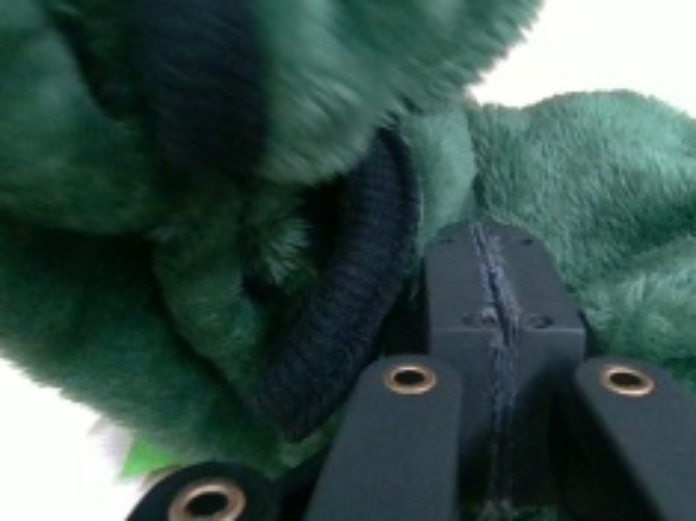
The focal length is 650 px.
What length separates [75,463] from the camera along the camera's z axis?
122mm

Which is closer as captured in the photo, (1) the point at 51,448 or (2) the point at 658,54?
(1) the point at 51,448

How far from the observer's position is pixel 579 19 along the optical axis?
18.9 cm

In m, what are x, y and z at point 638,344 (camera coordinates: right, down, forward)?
(0.041, 0.012, 0.088)

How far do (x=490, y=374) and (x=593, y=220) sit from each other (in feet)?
0.15

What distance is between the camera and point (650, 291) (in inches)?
3.46

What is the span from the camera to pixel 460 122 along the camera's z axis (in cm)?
11.7

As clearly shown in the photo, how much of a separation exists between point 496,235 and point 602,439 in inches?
1.88

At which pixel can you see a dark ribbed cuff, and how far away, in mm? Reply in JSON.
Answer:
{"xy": [348, 282], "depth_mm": 90}

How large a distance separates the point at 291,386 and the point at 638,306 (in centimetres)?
5.0

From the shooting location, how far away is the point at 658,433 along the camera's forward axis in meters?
0.06

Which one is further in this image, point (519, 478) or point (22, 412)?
point (22, 412)

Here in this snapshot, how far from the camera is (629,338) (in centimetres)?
8.9

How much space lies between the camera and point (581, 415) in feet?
0.22

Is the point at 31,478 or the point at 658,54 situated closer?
the point at 31,478

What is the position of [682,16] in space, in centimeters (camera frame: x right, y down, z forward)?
(10.7, -7.9, 19.2)

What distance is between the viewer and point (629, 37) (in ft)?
0.61

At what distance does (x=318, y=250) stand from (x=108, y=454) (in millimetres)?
58
